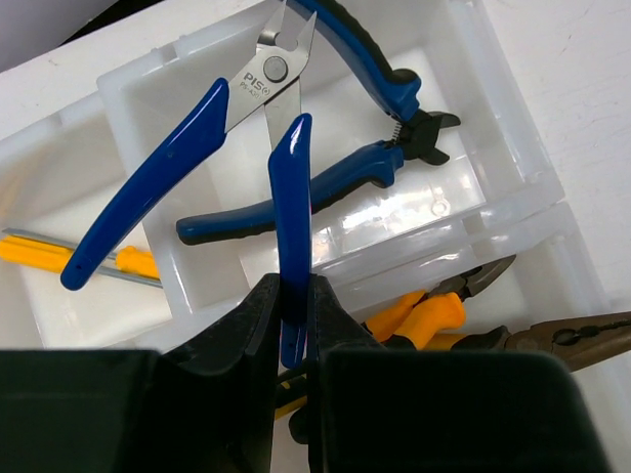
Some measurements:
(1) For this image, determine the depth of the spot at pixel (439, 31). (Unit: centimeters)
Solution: 20.3 cm.
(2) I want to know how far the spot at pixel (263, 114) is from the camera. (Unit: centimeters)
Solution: 24.1 cm.
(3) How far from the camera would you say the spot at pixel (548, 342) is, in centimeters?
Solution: 16.8 cm.
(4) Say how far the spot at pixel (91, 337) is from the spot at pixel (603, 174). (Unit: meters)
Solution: 0.320 m.
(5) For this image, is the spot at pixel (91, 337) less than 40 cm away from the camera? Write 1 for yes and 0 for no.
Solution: 1
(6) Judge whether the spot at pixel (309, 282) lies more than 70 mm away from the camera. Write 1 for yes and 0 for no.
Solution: 1
